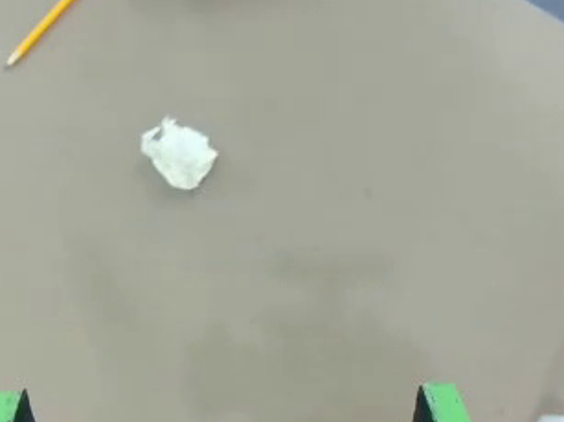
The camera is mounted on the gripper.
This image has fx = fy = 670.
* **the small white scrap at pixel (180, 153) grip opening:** 5.3 cm
